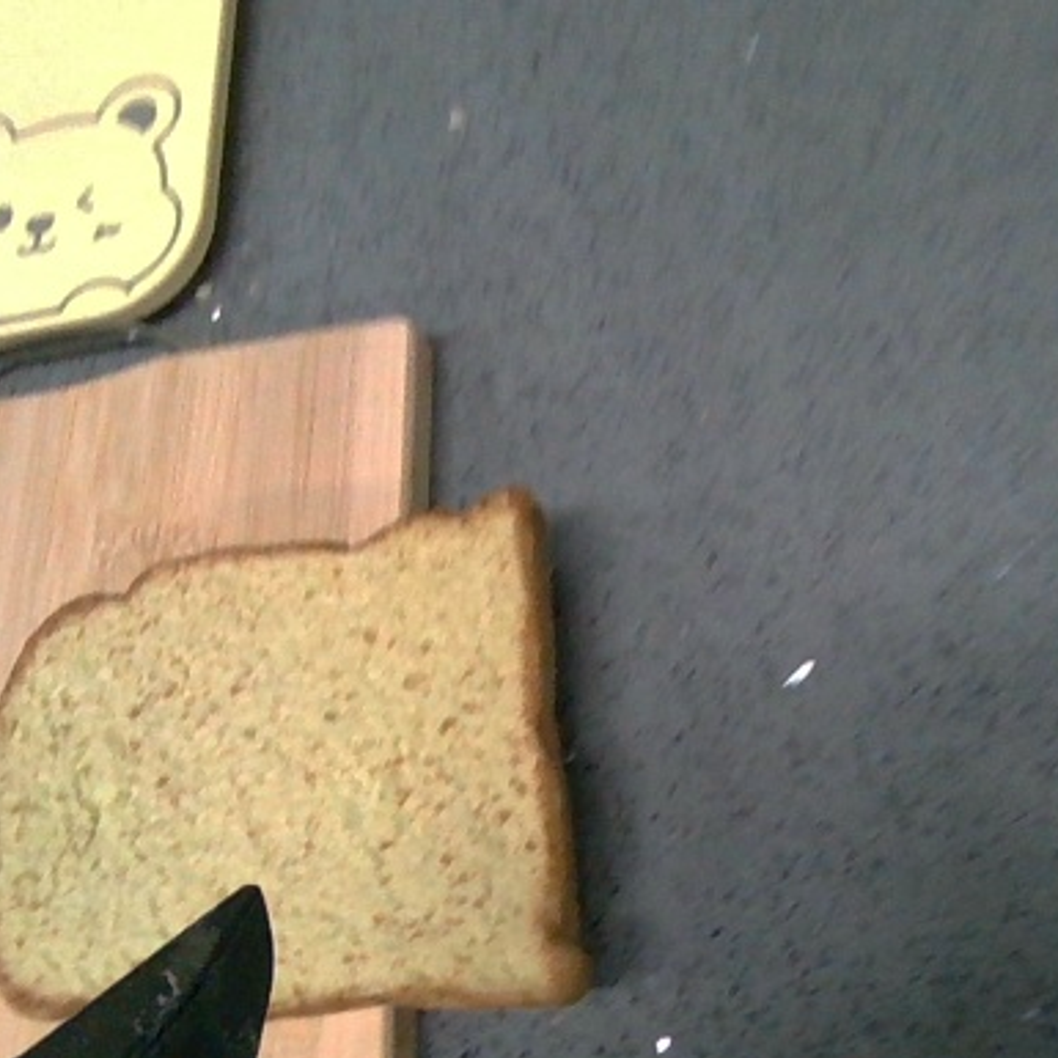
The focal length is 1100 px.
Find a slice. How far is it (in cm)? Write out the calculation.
Location: (317, 726)
Edges: (243, 550), (289, 1012)
Apparent span = sqrt((289 - 243)^2 + (1012 - 550)^2) = 464 px
Actual span: about 11.0 cm
Distance = focal length * actual span / apparent span = 1100 * 11.0 / 464 = 26.1 cm
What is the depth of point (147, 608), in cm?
26.9
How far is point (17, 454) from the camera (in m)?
0.317
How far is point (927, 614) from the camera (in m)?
0.257
